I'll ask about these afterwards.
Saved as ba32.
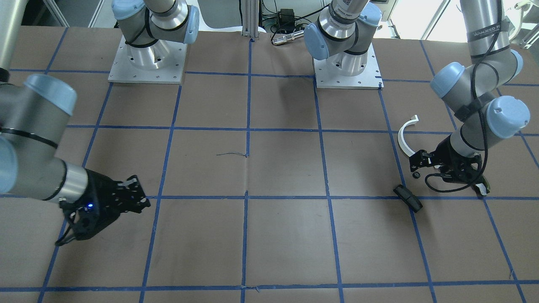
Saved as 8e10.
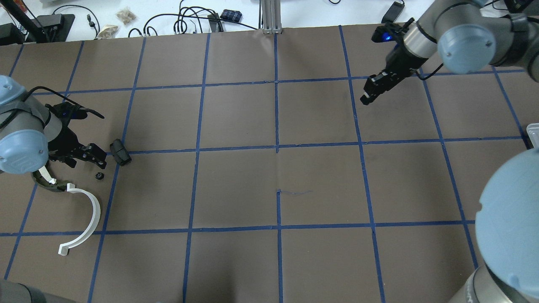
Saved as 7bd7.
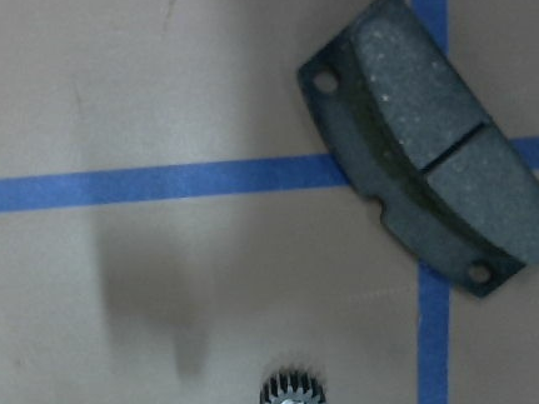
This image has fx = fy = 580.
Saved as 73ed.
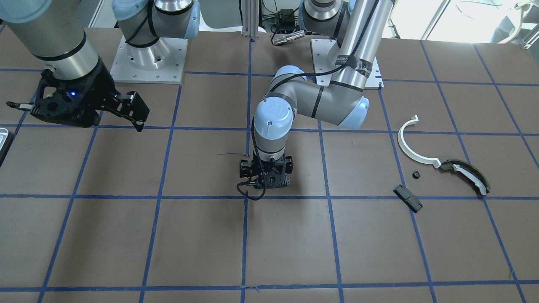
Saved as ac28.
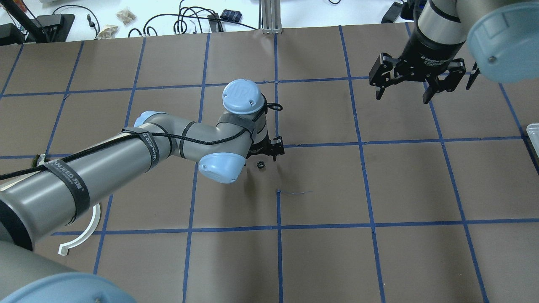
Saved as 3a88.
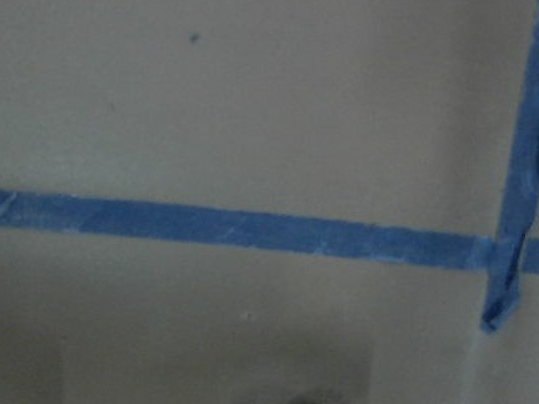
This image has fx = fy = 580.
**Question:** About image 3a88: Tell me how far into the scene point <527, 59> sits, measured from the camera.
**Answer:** About 156 millimeters.

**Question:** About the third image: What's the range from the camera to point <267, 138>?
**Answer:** About 170 millimeters.

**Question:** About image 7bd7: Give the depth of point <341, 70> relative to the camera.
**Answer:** About 160 millimeters.

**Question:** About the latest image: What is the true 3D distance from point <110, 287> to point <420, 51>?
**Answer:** About 104 millimeters.

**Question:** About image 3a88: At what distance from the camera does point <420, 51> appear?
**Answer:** About 155 millimeters.

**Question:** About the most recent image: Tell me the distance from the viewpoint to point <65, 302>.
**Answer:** About 157 millimeters.

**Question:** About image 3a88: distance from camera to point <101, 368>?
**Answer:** About 159 millimeters.

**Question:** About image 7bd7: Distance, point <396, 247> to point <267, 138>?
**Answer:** About 52 millimeters.

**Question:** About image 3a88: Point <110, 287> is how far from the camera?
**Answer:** About 157 millimeters.

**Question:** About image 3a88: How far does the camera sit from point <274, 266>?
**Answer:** About 159 millimeters.

